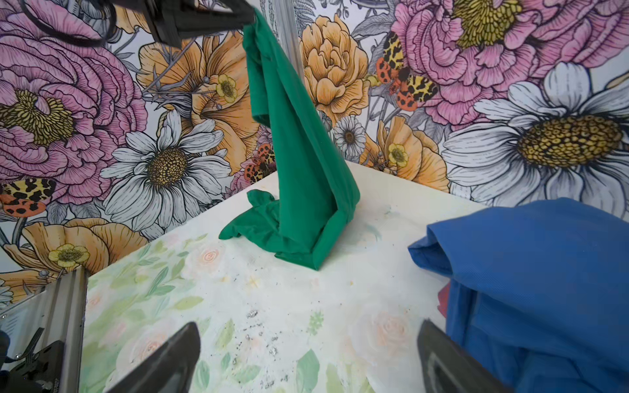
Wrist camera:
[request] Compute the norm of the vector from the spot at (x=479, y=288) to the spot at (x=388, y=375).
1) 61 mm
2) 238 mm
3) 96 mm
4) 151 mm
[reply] 4
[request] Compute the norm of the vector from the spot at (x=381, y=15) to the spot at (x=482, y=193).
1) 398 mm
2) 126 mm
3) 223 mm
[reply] 1
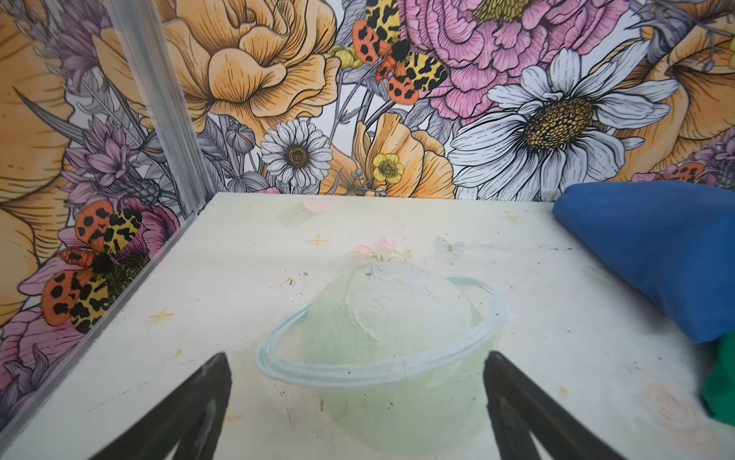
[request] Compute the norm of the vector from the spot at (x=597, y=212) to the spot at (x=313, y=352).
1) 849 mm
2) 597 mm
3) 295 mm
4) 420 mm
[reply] 4
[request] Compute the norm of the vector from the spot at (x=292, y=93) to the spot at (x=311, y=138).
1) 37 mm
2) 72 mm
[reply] 2
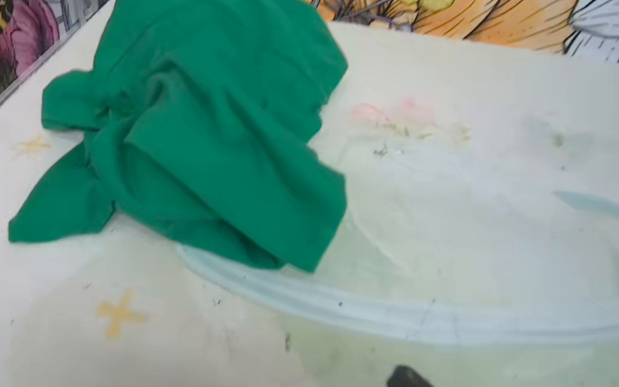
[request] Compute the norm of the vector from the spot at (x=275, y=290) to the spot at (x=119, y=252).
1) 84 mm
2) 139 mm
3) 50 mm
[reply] 1
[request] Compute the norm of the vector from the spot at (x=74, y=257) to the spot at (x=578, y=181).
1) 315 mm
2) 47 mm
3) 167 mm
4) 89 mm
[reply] 1
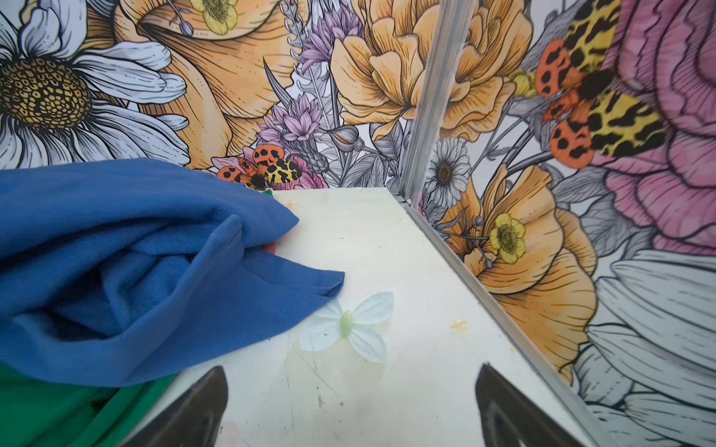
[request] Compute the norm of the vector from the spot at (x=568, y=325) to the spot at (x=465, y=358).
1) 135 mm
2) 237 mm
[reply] 1
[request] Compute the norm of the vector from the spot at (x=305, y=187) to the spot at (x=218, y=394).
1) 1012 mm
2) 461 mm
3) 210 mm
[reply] 2
